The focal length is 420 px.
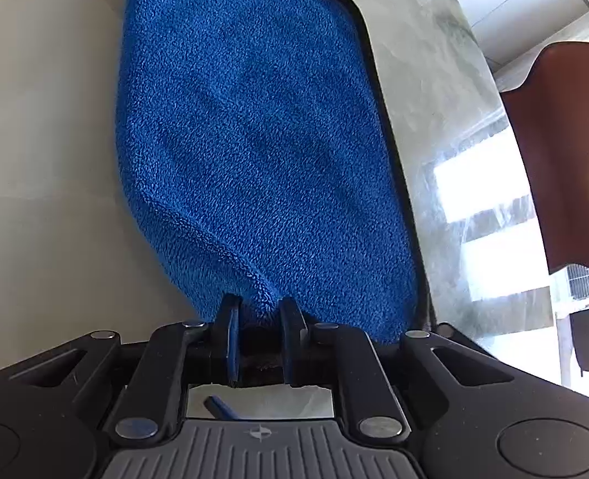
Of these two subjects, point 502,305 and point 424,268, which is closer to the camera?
point 424,268

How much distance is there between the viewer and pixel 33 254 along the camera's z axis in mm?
162

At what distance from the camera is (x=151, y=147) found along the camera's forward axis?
18.8 cm

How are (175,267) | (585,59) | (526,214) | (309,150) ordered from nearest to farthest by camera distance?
1. (175,267)
2. (309,150)
3. (526,214)
4. (585,59)

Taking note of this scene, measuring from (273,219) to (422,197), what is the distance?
0.451ft

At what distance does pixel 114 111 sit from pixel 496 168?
0.35 m

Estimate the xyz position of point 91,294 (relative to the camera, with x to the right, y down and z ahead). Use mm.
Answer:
(-91, 26, 172)

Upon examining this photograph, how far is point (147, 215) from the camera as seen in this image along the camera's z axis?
0.550 ft

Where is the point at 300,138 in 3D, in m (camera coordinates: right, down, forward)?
(0.004, -0.059, 0.242)

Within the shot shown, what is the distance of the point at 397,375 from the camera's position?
0.09 metres

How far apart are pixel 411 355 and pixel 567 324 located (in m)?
2.35

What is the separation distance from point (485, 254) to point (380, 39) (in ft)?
0.68

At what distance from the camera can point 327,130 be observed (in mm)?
254

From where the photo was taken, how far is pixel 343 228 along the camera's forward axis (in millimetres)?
240

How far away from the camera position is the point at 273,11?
25.7 cm

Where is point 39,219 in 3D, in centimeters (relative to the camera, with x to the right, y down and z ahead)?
(-11.7, -0.7, 16.6)

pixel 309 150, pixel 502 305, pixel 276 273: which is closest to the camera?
pixel 276 273

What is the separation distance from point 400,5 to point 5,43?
14.33 inches

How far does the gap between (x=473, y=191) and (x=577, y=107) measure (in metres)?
0.54

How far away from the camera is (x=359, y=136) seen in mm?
267

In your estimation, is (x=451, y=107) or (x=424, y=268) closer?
(x=424, y=268)

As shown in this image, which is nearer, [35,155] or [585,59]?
[35,155]

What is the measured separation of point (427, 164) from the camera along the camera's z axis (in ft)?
1.04
